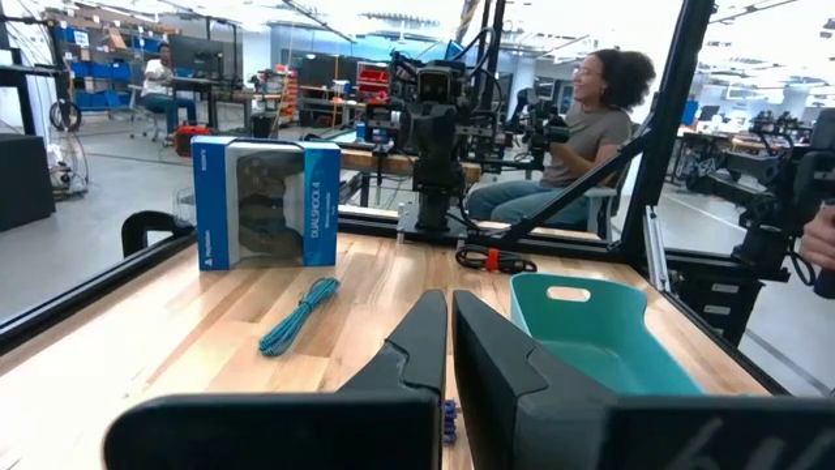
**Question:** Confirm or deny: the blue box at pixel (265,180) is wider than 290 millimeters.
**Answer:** nope

